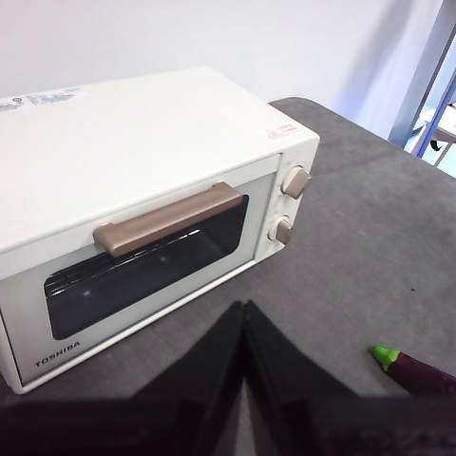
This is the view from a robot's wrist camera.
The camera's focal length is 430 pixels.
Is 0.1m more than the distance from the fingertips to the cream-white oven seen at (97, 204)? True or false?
False.
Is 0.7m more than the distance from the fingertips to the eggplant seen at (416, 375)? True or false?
True.
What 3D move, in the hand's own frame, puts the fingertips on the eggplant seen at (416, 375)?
Right: 0.189m, down: 0.246m, forward: 0.283m.
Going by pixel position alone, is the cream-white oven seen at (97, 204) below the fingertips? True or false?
False.
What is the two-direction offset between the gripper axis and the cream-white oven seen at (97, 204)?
Left: 0.113m, down: 0.029m.
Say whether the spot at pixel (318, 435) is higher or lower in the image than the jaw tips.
Lower.
